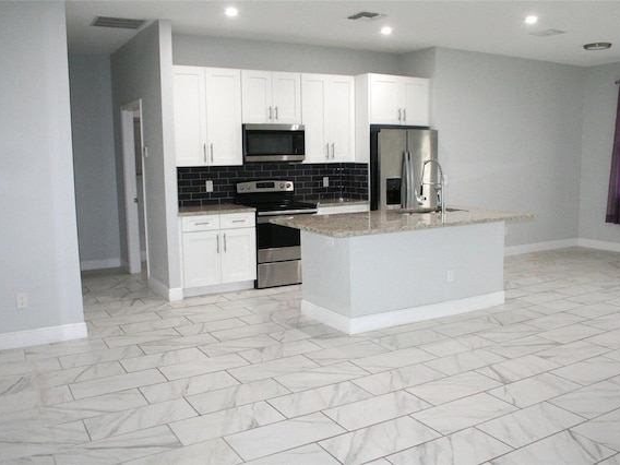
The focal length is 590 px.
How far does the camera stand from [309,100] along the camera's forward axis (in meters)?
6.70

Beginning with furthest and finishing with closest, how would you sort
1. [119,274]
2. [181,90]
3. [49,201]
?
1. [119,274]
2. [181,90]
3. [49,201]

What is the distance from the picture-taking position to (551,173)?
8626 mm

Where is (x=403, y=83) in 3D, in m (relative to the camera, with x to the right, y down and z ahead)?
(1.11, -1.77, 7.04)

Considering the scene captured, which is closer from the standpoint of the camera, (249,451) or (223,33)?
(249,451)

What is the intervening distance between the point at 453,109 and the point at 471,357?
4063 millimetres

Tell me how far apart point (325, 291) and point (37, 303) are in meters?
2.28

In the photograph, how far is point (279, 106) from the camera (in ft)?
21.4

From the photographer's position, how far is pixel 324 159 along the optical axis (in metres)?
6.93

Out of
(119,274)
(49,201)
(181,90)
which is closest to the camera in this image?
(49,201)

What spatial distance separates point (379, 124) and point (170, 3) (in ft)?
9.36

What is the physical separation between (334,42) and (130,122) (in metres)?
2.61

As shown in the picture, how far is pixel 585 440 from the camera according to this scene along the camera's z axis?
9.85ft

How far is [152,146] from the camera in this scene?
20.2 feet

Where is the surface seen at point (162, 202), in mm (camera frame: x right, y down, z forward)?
(-1482, -301, 5960)

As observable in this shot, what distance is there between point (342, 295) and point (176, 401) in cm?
170

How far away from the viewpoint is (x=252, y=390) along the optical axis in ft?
12.1

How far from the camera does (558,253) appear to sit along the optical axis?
8.39 meters

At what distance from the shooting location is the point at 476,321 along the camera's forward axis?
5.11 meters

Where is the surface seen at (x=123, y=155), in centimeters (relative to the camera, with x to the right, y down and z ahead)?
(-228, -94, 729)

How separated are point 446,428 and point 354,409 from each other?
527 mm

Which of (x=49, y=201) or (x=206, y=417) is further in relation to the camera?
(x=49, y=201)

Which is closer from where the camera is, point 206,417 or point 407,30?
point 206,417
